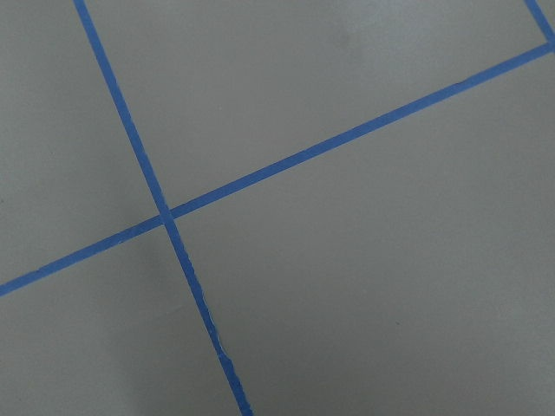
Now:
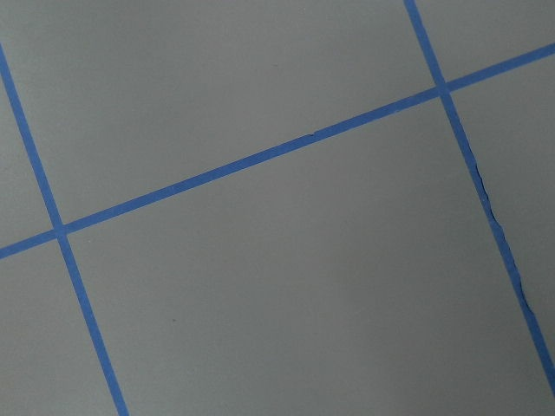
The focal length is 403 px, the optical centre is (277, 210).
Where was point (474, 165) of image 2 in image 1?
[201, 294]
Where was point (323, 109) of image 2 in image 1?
[47, 244]
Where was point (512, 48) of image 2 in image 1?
[235, 171]
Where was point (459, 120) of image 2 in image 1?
[183, 248]
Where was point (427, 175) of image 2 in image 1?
[153, 308]
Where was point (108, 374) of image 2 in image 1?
out of view
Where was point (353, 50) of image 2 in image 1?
[76, 182]
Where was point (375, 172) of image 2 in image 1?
[100, 307]
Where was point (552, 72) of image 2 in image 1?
[277, 192]
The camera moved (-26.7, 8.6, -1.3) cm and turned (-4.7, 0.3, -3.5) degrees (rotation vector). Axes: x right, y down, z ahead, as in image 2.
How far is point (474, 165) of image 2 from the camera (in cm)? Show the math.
Same point in image 1: (201, 294)
Lens distortion: small
Corrected for the turn = (201, 294) rotated by (4.7, -0.3, 3.5) degrees = (196, 255)
Shift in x = 196 - 474 = -278 px
Pixels from centre = 196 - 277 = -81 px
Depth = (focal length × move right - pixels from centre × move ahead) / shift = (403 × (-26.7) - (-81) × (-1.3)) / (-278) = (-10760.1 - 105.3) / (-278) = -10865.4 / (-278) = 39.1 cm
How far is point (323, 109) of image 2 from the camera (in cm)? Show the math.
Same point in image 1: (47, 244)
Lens distortion: small
Corrected for the turn = (47, 244) rotated by (4.7, -0.3, 3.5) degrees = (44, 197)
Shift in x = 44 - 323 = -279 px
Pixels from centre = 44 - 277 = -233 px
Depth = (focal length × move right - pixels from centre × move ahead) / shift = (403 × (-26.7) - (-233) × (-1.3)) / (-279) = (-10760.1 - 302.9) / (-279) = -11063 / (-279) = 39.7 cm
